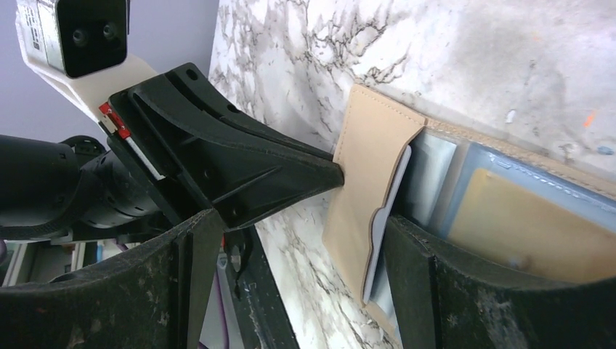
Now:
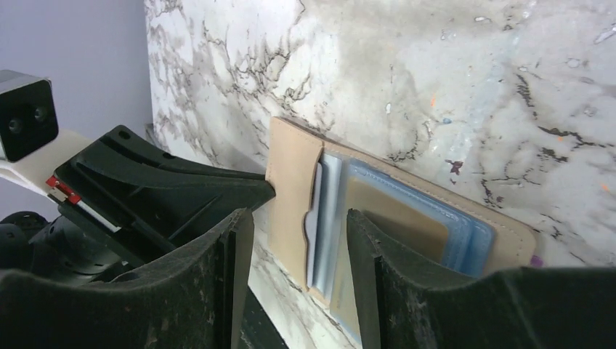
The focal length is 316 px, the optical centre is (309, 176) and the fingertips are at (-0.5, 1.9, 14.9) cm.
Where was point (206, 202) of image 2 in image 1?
[262, 172]
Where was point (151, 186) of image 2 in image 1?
[206, 138]
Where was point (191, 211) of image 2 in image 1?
[243, 177]
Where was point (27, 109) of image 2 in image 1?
[97, 23]
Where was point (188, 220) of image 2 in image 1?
[237, 187]
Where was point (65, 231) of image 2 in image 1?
[113, 165]
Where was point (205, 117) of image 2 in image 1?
[265, 82]
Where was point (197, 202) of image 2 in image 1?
[252, 169]
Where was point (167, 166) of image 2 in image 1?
[229, 119]
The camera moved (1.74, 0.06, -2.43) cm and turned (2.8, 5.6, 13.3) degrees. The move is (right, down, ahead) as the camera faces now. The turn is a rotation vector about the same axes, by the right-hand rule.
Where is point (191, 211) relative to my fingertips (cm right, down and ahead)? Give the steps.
Same point in image 1: (243, 177)
Lens distortion: too large to triangulate
Depth ≈ 20.9 cm
Right of the camera = (x − centre x) × depth / focal length = (191 − 309) × 20.9 / 316 = -7.8 cm
Down from the camera = (y − centre y) × depth / focal length = (211 − 176) × 20.9 / 316 = 2.3 cm
Offset = (right, down, depth) − fingertips = (-7.8, 2.3, 20.9) − (-0.5, 1.9, 14.9) = (-7.3, 0.4, 6.0) cm
Is that point where the fingertips would close? no
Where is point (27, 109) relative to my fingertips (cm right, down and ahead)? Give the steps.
Same point in image 1: (97, 23)
Lens distortion: too large to triangulate
Depth ≈ 18.4 cm
Right of the camera ≈ -16.7 cm
Down from the camera ≈ -4.0 cm
Offset = (right, down, depth) − fingertips = (-16.7, -4.0, 18.4) − (-0.5, 1.9, 14.9) = (-16.2, -5.9, 3.5) cm
Is that point where the fingertips would close? no
